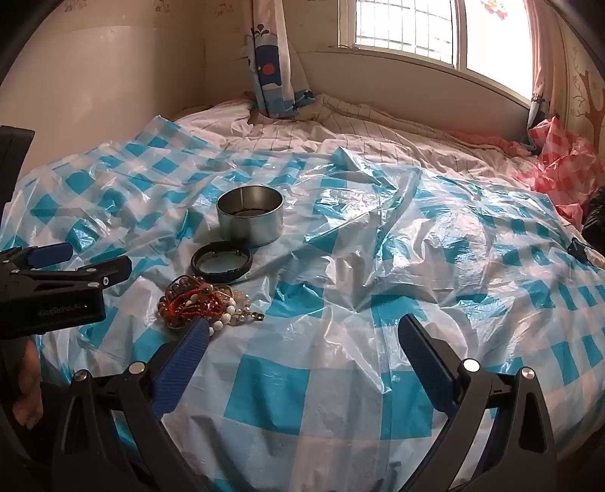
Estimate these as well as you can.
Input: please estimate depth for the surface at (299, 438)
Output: 12.1 centimetres.
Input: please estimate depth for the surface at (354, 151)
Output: 63.8 centimetres.
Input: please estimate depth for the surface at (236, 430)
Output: 12.4 centimetres.
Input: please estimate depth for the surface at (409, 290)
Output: 25.0 centimetres.
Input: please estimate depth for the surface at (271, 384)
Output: 15.3 centimetres.
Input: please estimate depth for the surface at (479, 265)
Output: 25.7 centimetres.
